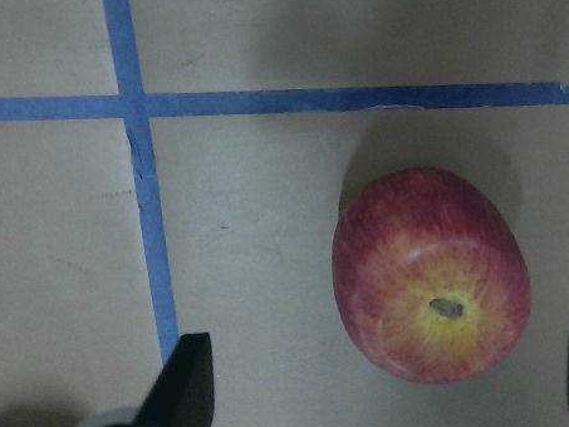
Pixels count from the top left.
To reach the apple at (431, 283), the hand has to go right.
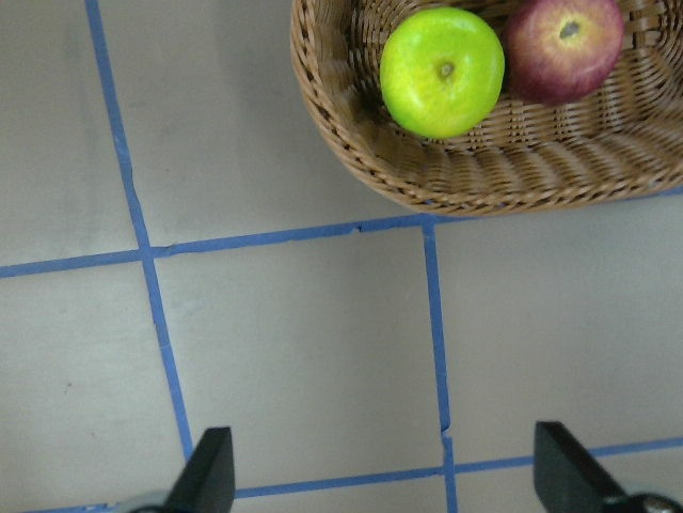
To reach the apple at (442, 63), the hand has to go right.
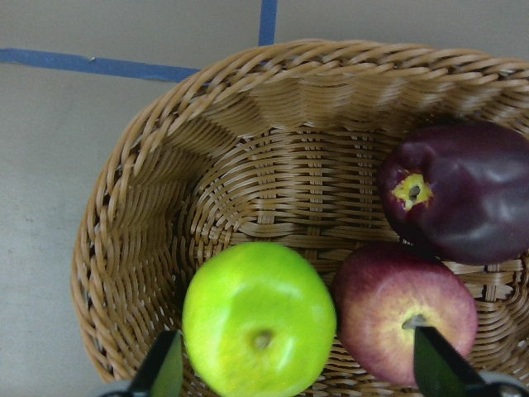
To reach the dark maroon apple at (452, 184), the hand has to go right.
